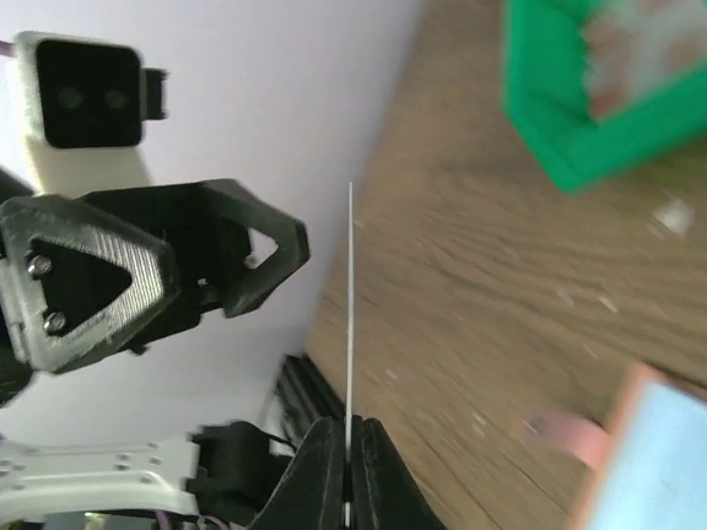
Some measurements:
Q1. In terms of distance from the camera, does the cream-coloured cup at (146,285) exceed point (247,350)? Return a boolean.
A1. This photo doesn't show any cream-coloured cup.

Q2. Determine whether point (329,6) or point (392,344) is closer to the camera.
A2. Point (392,344) is nearer the lens.

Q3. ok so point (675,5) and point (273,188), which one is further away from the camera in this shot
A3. Point (273,188).

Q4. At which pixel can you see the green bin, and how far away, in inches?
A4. (539,114), 11.9 inches

